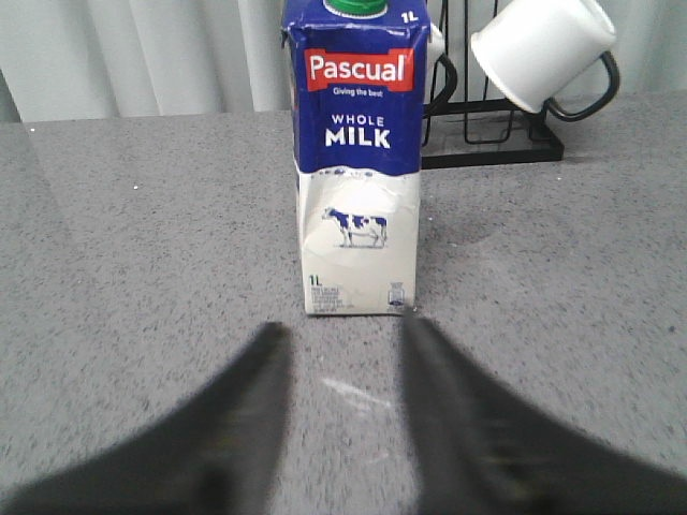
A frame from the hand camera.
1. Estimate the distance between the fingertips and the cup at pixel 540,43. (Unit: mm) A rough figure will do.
407
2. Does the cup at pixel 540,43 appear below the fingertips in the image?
no
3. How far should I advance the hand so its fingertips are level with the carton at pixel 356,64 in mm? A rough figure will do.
179
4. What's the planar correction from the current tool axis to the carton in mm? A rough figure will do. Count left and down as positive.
-9, -59
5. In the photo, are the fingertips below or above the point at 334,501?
above
